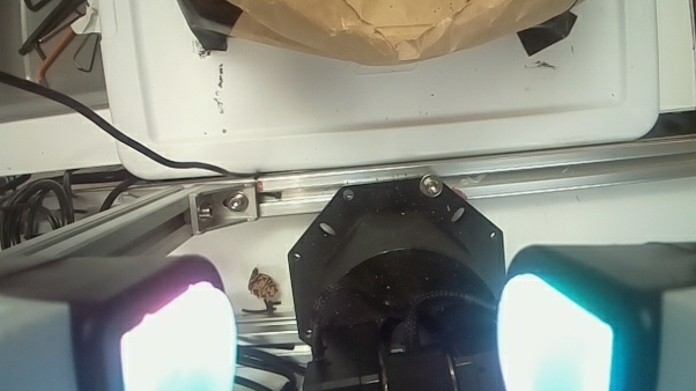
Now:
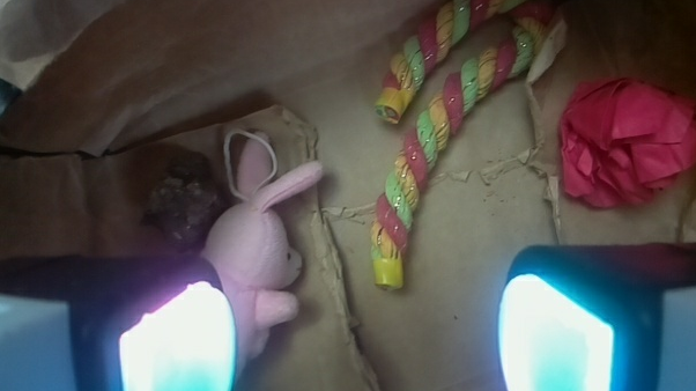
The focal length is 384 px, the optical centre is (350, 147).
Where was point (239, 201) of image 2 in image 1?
out of view
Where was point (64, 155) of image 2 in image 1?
out of view
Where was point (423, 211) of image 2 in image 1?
out of view
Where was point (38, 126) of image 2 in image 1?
out of view
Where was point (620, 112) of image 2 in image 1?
out of view
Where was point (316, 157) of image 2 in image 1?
out of view
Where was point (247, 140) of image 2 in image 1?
out of view
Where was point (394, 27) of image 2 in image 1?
out of view
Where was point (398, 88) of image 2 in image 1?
out of view
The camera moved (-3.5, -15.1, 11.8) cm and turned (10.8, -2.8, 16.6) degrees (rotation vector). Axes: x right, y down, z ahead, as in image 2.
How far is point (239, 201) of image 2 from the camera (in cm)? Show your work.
Same point in image 1: out of view, so can't triangulate
Depth by eye ≈ 17.0 cm
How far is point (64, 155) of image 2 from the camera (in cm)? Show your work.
Same point in image 1: out of view, so can't triangulate
Depth by eye ≈ 14.6 cm
